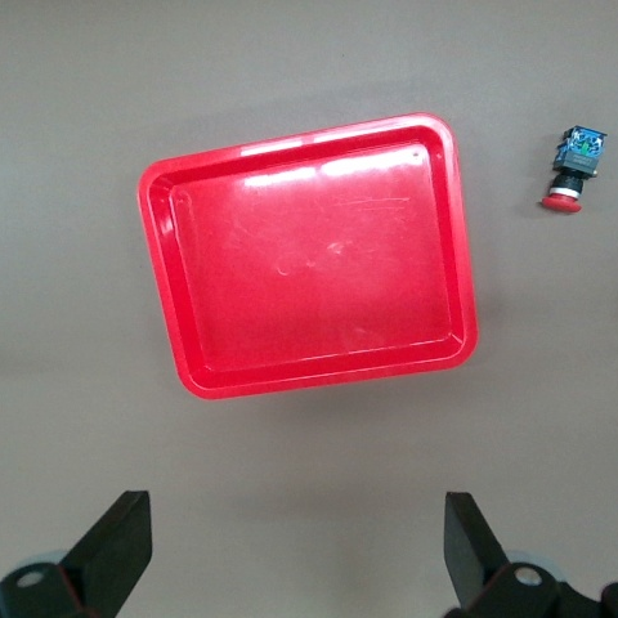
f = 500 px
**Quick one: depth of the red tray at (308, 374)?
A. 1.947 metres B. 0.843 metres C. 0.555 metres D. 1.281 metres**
C

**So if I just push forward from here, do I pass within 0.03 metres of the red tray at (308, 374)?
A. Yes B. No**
B

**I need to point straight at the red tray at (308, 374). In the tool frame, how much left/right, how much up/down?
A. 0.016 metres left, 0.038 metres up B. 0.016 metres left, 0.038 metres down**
B

